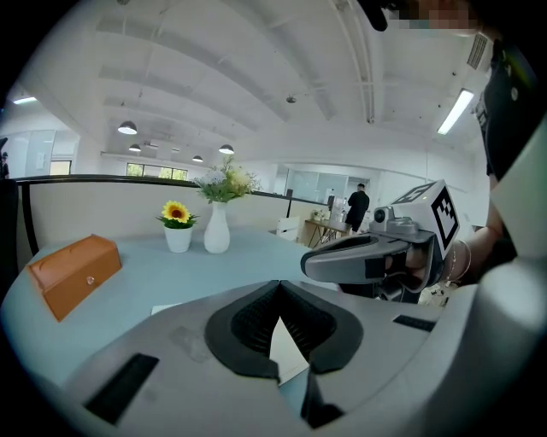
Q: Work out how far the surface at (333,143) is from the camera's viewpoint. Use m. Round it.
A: About 3.1 m
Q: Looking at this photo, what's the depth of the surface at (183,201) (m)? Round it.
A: About 0.6 m
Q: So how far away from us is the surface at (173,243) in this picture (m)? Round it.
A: About 0.4 m
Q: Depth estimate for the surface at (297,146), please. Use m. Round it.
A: About 3.7 m
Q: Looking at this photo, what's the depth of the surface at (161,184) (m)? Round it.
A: About 0.5 m
